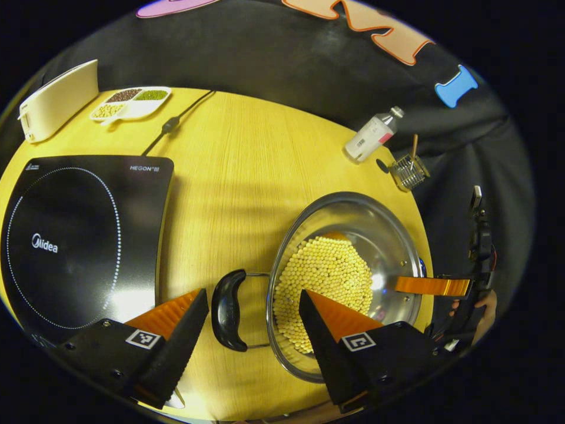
the point at (384, 166) depth (from camera) - 48.9 cm.
the point at (157, 164) z-depth - 16.3 cm.
depth of the point at (169, 348) - 5.5 cm.
the point at (249, 262) distance from the point at (150, 132) - 27.8 cm.
spatial distance the point at (199, 298) to the point at (169, 348) - 6.6 cm.
